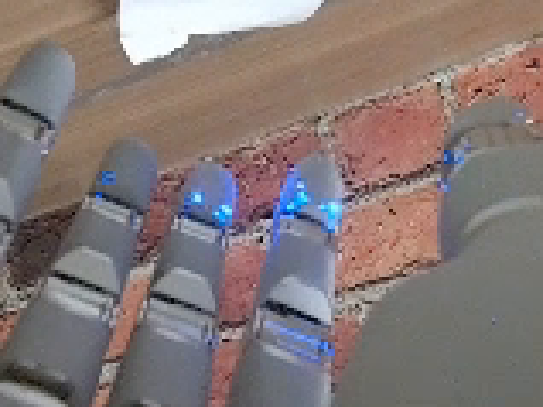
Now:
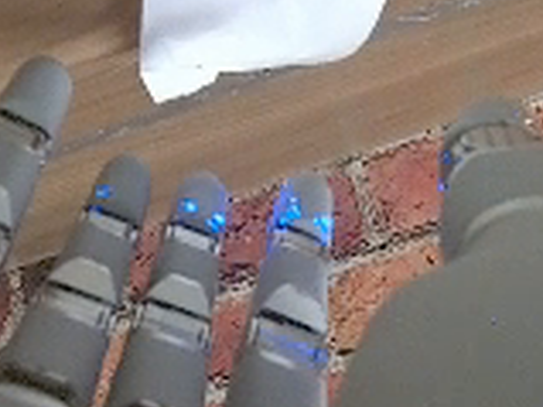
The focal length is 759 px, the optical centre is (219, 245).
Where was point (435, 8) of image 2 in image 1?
out of view
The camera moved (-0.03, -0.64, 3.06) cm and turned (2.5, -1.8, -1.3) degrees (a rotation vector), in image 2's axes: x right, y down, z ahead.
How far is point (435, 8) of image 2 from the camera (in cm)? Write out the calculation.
Match in image 1: out of view, so can't triangulate
Depth by eye ≈ 30.9 cm
